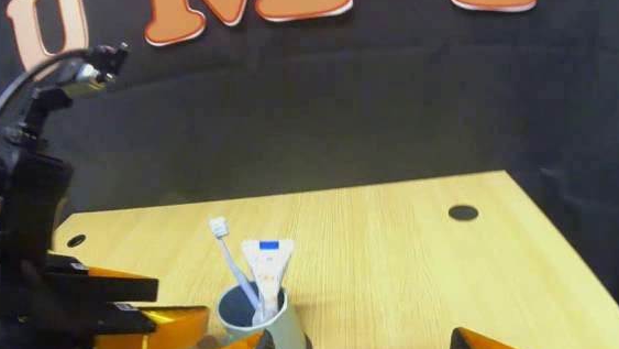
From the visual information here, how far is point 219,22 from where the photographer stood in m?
0.521

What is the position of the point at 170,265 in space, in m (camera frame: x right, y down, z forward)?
(-0.235, 0.167, 0.540)

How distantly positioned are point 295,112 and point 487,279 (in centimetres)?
42.7

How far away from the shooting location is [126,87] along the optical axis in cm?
60.3

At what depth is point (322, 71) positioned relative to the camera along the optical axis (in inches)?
21.80

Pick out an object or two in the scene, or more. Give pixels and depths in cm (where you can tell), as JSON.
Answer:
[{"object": "black cloth wall", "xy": [353, 101], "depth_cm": 58.0}, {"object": "cup", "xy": [279, 326]}]

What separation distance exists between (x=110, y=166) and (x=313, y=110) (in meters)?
0.483

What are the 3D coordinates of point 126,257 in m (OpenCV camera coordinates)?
(-0.346, 0.167, 0.582)

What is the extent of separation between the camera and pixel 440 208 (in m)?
0.557

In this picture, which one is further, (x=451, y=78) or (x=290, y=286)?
(x=451, y=78)

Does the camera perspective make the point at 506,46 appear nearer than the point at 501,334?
No

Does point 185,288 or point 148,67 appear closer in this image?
point 185,288

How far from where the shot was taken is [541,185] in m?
0.609

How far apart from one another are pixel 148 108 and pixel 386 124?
0.449 m

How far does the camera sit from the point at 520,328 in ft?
0.976

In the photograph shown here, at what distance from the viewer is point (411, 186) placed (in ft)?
2.115

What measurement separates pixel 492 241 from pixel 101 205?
0.851 metres

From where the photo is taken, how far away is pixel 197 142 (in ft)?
2.159
